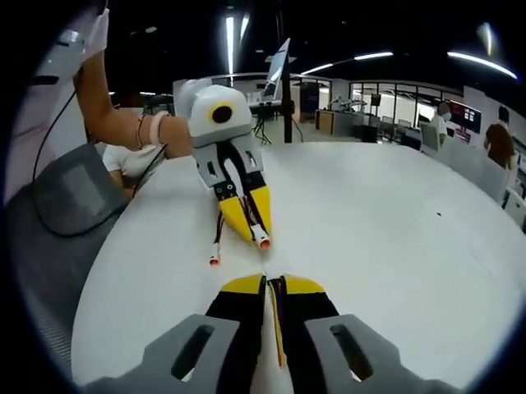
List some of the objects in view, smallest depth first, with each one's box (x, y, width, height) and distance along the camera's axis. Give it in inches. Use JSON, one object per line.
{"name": "computer monitor", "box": [261, 39, 29, 61], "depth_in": 21.3}
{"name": "computer monitor", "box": [371, 94, 10, 13], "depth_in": 133.6}

